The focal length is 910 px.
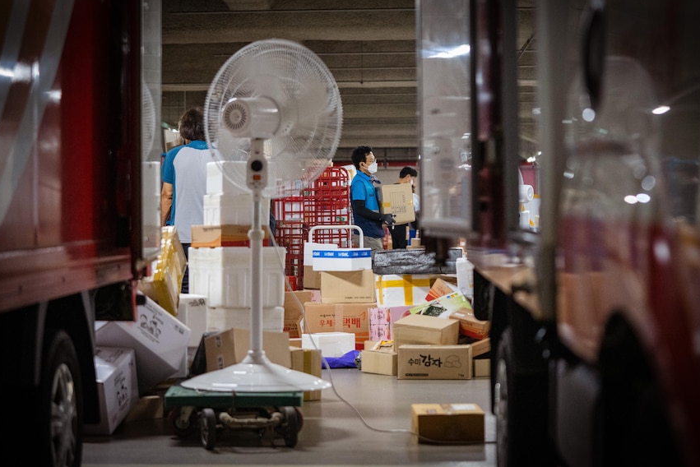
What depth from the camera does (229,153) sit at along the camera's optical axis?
16.7 feet

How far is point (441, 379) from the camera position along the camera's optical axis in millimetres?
6699

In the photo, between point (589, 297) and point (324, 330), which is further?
point (324, 330)

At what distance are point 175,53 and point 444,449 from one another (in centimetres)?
1178

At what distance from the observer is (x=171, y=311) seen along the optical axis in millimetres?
5890

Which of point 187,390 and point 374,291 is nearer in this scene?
point 187,390

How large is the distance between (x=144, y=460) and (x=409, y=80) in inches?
527

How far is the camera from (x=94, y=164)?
144 inches

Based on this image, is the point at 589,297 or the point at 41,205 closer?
the point at 589,297

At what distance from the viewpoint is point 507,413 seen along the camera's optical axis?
10.6 ft

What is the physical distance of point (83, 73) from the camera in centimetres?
351

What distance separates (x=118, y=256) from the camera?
393 cm

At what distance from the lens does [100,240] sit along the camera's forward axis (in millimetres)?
3675

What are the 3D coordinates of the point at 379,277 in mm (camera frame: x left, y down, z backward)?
(-270, 401, -8289)

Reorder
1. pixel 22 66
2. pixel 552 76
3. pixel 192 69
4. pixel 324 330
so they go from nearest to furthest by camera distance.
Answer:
pixel 552 76 < pixel 22 66 < pixel 324 330 < pixel 192 69

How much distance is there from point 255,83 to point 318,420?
6.42 ft

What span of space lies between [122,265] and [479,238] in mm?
1617

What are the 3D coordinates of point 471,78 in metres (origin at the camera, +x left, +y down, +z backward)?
(-0.46, -0.59, -3.44)

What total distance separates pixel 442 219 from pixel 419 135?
103 cm

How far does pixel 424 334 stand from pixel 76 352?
3.76 m

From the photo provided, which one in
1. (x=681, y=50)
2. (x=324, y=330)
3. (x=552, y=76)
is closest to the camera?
(x=681, y=50)

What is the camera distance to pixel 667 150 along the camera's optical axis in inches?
142

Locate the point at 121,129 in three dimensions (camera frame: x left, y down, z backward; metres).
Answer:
(0.99, -0.45, -3.95)
